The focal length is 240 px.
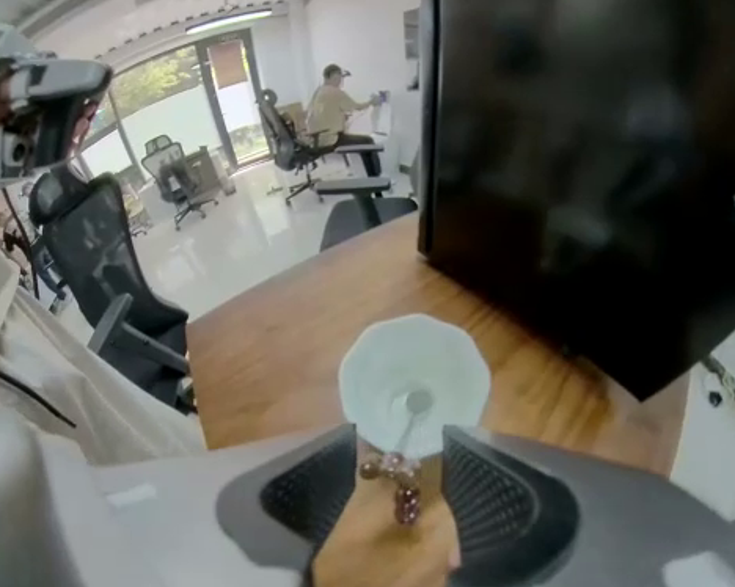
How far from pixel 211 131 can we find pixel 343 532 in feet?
17.12

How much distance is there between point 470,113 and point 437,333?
0.21 m

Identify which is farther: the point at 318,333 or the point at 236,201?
the point at 236,201

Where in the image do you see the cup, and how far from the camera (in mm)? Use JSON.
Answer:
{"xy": [382, 369], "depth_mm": 181}

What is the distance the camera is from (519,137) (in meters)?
0.16

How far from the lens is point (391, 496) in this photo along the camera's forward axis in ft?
0.52

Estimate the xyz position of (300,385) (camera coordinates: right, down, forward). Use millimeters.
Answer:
(-76, 101, 248)

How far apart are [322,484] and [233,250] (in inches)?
95.32

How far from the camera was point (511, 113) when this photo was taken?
0.517 feet

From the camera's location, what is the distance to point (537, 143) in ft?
0.50

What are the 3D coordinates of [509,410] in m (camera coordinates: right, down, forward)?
(0.141, 0.117, 0.193)

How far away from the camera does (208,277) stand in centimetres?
188.0

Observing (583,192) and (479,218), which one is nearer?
(583,192)

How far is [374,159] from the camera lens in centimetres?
116.3

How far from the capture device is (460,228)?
0.28m

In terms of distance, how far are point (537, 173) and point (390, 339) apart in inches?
7.72

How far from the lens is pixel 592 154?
0.388 feet
